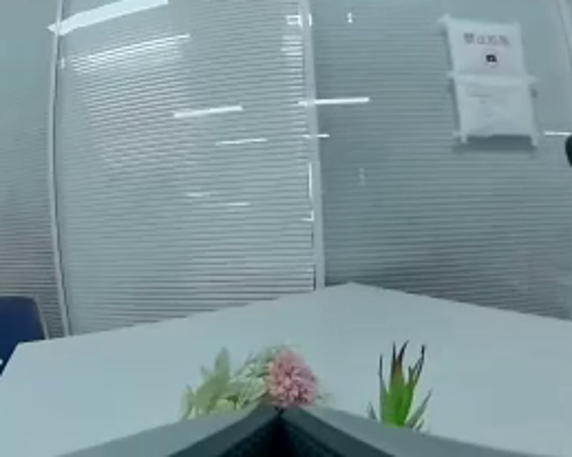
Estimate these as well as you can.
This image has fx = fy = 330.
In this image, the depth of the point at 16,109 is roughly 1260 mm.
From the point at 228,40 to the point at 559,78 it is 1340 mm.
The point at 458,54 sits 1118 mm from the camera.
